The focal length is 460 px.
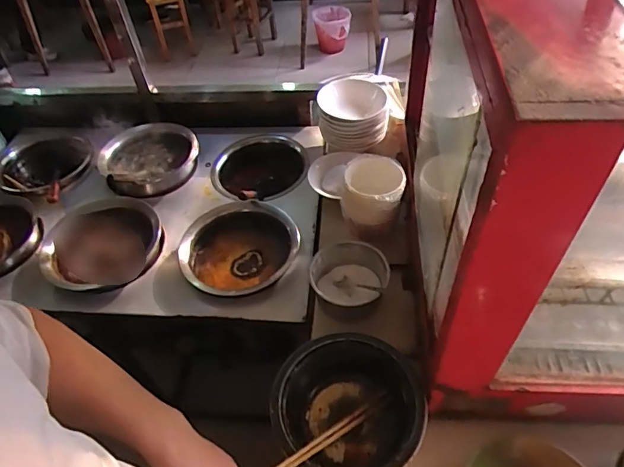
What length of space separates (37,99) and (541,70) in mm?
1576

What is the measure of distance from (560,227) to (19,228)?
1253 millimetres

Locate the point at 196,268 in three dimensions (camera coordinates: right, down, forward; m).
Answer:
(-0.271, 0.081, 1.071)

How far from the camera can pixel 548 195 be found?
37.4cm

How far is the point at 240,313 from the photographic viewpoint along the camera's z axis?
96.6cm

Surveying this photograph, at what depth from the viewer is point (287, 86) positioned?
1.373m

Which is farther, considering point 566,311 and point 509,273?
point 566,311

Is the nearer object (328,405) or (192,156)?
(328,405)

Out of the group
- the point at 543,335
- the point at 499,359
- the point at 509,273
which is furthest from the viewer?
the point at 543,335

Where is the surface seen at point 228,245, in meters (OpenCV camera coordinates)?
(-0.207, 0.029, 1.132)

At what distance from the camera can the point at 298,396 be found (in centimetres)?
77.7

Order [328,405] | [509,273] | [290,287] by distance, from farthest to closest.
[290,287], [328,405], [509,273]

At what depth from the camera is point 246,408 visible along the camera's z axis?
1.434 m

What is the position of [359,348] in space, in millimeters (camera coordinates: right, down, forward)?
(79, 193, 766)

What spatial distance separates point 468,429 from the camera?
753 mm

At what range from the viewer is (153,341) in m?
1.376

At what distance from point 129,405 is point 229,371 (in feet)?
3.161

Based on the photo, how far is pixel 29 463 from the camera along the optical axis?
0.258 metres

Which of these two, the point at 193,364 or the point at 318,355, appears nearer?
the point at 318,355

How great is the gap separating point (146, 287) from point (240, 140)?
57.0 cm

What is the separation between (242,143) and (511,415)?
101.8cm

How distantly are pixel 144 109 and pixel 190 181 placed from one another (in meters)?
0.301

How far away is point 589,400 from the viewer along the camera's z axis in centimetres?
66.7
